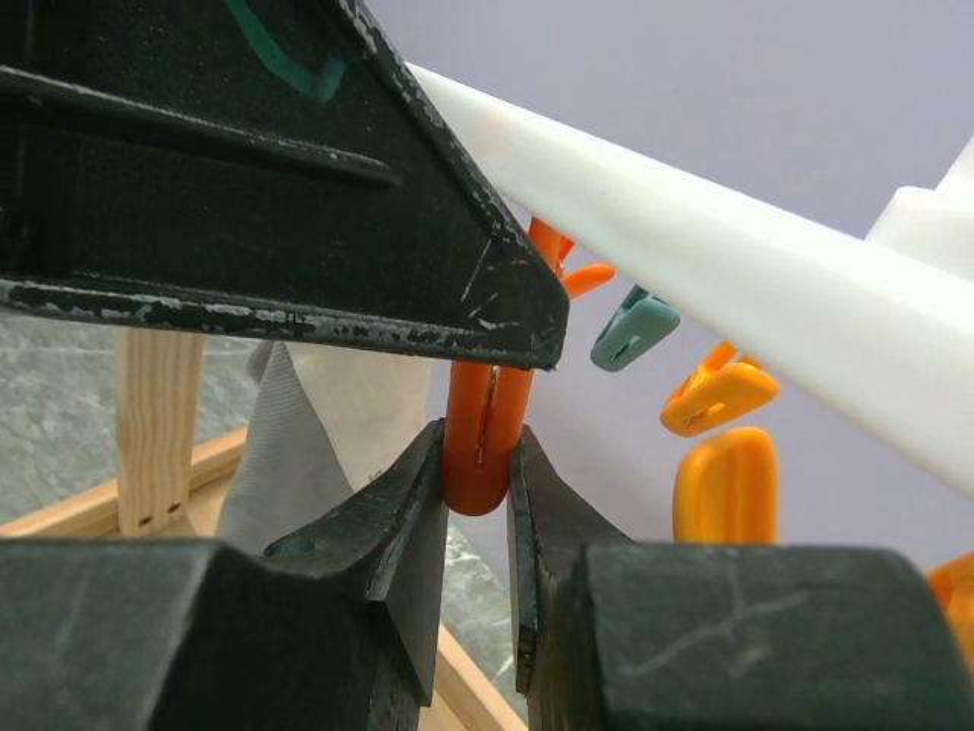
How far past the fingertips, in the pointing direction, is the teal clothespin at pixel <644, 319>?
Estimated 1.3 inches.
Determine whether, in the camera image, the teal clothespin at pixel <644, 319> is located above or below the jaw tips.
In the camera image, the teal clothespin at pixel <644, 319> is above the jaw tips.
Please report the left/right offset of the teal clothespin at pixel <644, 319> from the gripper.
1.8 inches to the right or so.
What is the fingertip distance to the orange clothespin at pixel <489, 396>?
Approximately 1.4 inches.
